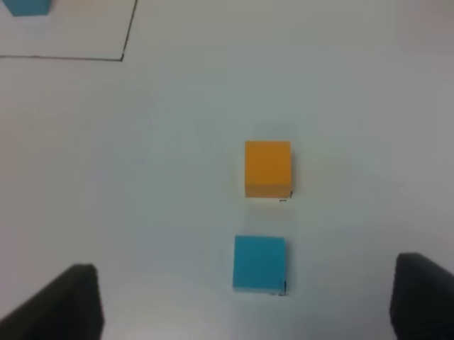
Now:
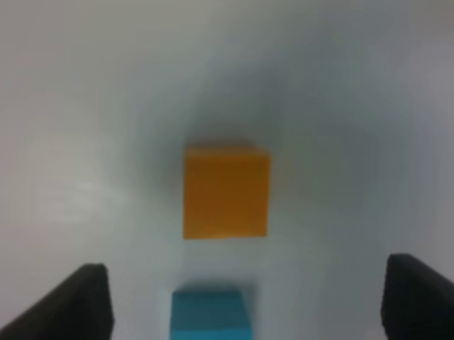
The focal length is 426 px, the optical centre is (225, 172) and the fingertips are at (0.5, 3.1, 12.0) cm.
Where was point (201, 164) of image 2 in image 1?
[252, 142]
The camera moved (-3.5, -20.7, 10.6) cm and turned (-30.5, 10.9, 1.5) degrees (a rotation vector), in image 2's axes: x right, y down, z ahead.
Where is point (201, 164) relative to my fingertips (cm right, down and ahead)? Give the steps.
Same point in image 1: (252, 142)
Lens distortion: small
With the camera's turn undone = (252, 142) rotated by (30.5, -10.9, -1.5) degrees = (161, -123)
Disparity in y = -123 - 164 = -287 px
Pixels from centre = -123 - 172 = -295 px
Depth = (focal length * move down - pixels from centre * move ahead) / disparity = (426 * (-20.7) - (-295) * 10.6) / (-287) = (-8818.2 - (-3127)) / (-287) = -5691.2 / (-287) = 19.8 cm
Right of the camera = (x - centre x) * depth / focal length = (201 - 225) * 19.8 / 426 = -1.1 cm
Down from the camera = (y - centre y) * depth / focal length = (164 - 172) * 19.8 / 426 = -0.4 cm
Offset = (right, down, depth) - fingertips = (-1.1, -0.4, 19.8) - (0.5, 3.1, 12.0) = (-1.6, -3.5, 7.8) cm
Between the fingers? no
